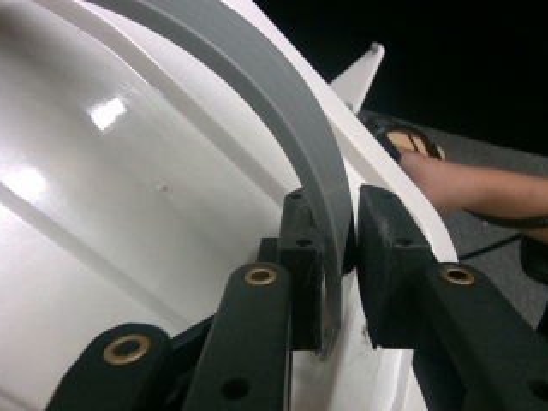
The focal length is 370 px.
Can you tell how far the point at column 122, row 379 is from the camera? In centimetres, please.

5.3 cm from the camera.

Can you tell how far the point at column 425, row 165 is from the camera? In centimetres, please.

34.4 cm from the camera.

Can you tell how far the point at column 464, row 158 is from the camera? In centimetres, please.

109.7 cm from the camera.

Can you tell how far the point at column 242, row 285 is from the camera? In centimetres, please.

7.2 cm from the camera.

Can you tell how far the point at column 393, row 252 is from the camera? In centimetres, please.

7.4 cm from the camera.

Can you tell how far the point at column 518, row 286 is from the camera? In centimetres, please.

104.9 cm from the camera.

